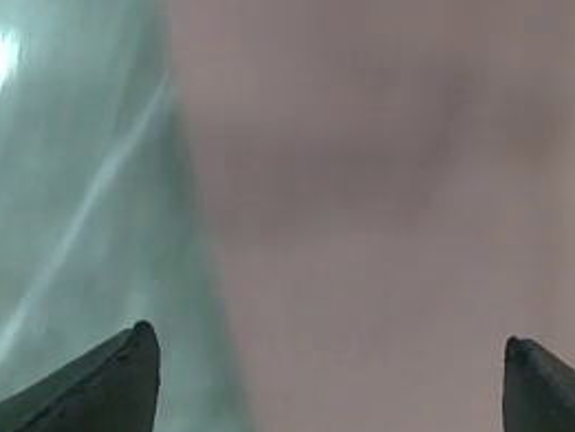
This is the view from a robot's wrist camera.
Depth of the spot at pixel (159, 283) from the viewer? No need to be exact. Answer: 230mm
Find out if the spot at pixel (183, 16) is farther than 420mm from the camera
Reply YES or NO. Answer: NO
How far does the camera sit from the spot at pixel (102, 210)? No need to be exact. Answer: 219mm
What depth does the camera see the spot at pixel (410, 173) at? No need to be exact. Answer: 221mm
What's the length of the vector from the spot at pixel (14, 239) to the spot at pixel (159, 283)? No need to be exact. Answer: 38mm
